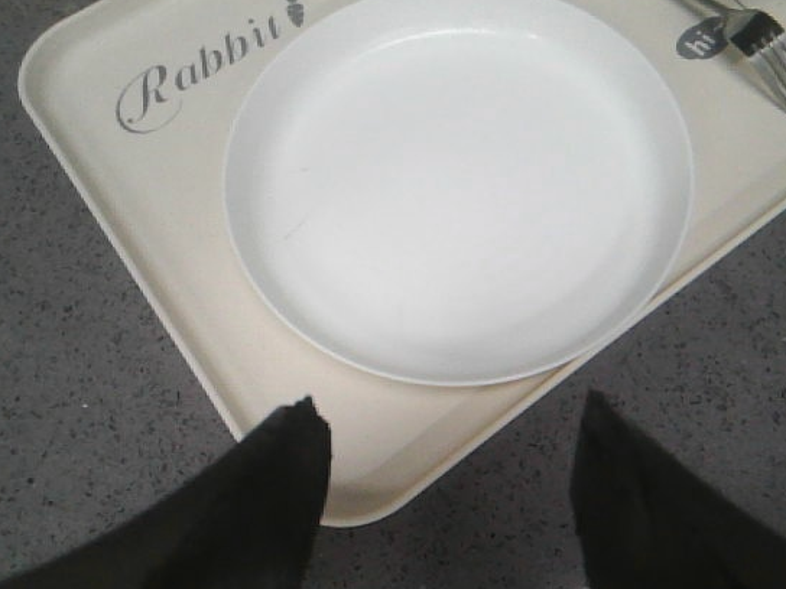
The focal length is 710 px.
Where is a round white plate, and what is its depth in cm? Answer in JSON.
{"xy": [457, 168], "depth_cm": 29.9}
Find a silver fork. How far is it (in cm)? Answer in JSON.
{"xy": [749, 31], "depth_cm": 31.6}
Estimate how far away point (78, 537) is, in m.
0.247
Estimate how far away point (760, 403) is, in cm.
25.7
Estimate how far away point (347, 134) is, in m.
0.307
